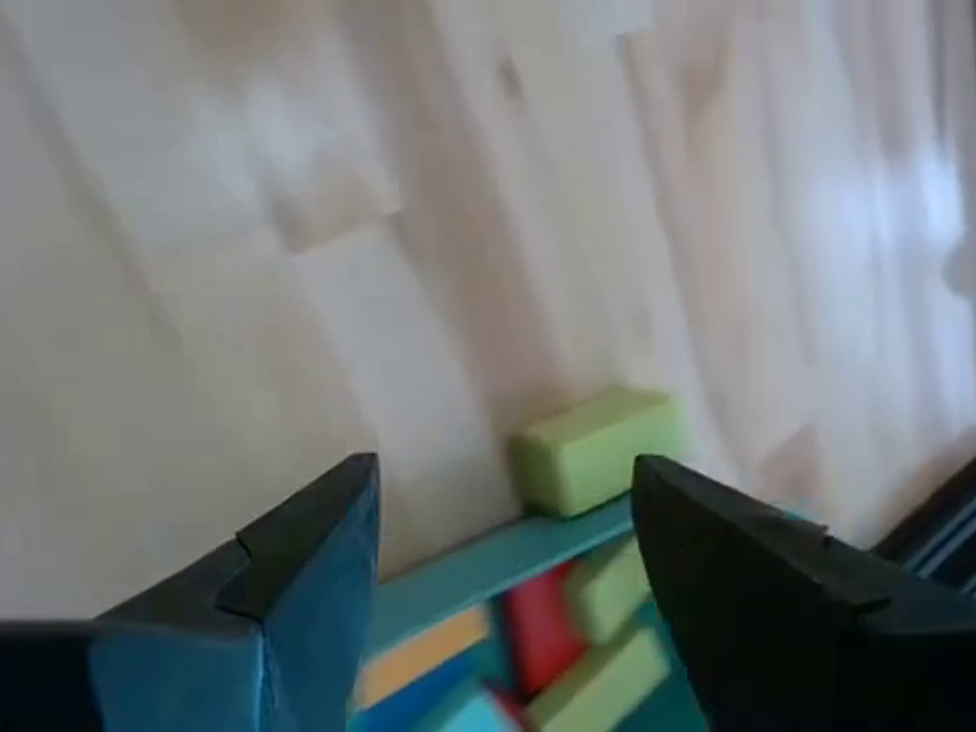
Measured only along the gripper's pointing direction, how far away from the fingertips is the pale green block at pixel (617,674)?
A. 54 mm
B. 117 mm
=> B
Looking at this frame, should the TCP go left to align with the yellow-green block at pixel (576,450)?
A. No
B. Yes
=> A
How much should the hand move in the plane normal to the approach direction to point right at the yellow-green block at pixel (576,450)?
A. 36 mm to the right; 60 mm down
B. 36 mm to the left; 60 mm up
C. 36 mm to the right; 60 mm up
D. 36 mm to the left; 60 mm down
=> A
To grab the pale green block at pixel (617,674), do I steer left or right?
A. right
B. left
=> A
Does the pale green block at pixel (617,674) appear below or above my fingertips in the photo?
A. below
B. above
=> A
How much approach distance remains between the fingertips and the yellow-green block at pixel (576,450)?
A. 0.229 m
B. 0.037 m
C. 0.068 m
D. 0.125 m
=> D
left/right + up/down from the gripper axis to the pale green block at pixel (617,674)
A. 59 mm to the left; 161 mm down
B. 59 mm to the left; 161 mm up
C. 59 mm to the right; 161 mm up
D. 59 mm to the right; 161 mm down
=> D
